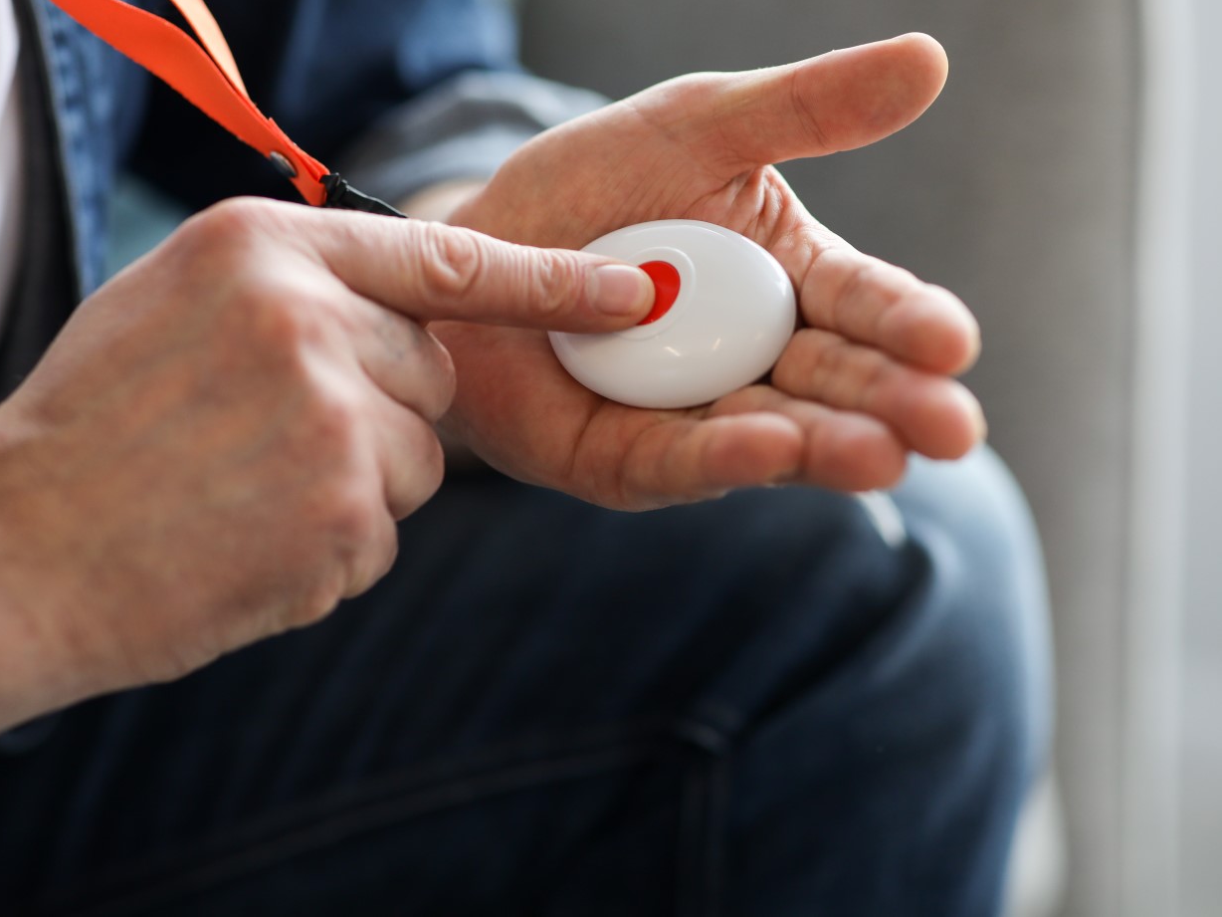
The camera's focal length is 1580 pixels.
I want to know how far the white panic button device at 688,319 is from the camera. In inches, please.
around 14.8 inches
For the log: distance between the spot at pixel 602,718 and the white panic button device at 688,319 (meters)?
around 0.151 meters
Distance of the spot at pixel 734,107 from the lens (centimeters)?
around 38.2 centimeters
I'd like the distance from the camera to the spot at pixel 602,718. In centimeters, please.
around 47.1 centimeters
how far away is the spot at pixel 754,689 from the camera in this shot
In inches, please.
around 18.5 inches
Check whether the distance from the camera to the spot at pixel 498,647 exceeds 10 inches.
yes
